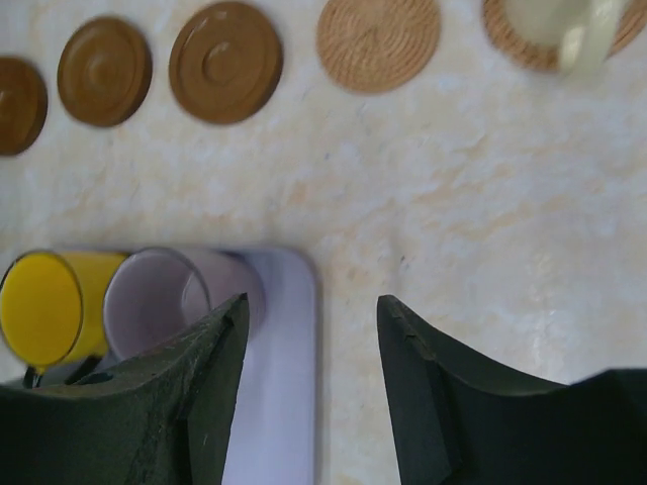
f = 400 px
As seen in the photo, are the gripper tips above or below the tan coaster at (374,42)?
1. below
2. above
1.
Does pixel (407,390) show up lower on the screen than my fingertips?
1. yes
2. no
1.
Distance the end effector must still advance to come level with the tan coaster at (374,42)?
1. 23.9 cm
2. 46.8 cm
1.
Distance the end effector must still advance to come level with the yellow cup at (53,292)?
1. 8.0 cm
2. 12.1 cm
1.
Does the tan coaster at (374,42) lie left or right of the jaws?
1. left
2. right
2.
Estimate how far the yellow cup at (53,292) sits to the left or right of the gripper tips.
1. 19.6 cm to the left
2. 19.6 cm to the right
1.
